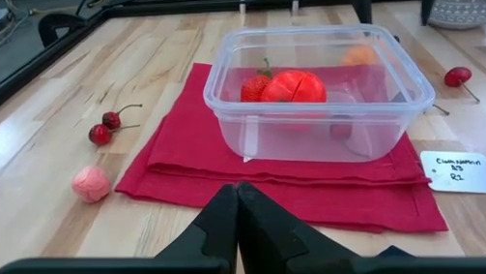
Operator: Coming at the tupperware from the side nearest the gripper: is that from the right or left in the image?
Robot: Left.
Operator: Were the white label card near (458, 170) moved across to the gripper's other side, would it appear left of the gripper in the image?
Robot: Yes.
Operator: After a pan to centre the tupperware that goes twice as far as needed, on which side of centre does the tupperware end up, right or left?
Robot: Left.
